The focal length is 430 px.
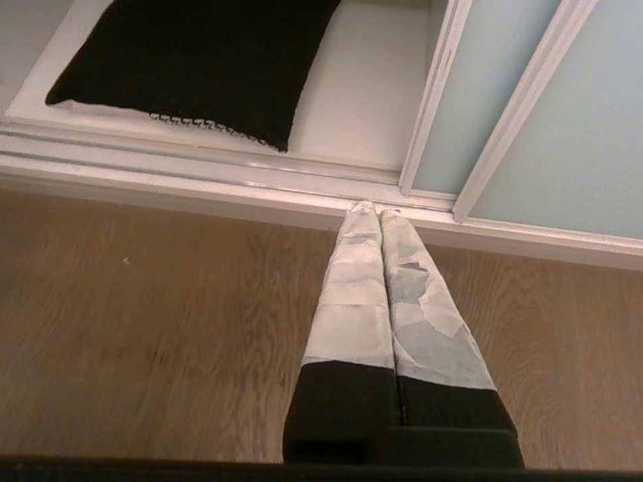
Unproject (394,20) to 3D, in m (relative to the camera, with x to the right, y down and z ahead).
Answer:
(0.158, -0.473, 0.917)

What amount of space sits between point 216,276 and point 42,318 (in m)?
0.284

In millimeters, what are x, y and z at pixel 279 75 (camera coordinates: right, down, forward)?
(-70, -283, 740)

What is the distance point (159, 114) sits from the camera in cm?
71.2

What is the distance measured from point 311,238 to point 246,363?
0.793 ft

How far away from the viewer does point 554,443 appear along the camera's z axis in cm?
64.1

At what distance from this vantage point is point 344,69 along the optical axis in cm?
85.5

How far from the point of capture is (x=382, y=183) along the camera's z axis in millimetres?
753

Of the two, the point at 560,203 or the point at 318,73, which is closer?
the point at 560,203

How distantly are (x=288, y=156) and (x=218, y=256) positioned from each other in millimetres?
215

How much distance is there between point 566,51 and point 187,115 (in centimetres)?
54.3

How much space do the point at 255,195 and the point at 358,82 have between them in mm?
313

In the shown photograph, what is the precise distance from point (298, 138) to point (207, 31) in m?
0.251

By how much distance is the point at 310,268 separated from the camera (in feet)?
2.487

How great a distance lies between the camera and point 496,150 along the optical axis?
0.551m

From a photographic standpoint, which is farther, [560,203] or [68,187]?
[68,187]

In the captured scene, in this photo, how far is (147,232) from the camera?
30.91 inches

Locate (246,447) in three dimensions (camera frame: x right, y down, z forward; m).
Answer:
(-0.109, 0.303, 0.633)

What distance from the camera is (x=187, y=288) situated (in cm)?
74.0

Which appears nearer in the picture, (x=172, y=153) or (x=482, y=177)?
(x=482, y=177)

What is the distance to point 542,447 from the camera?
2.094 feet
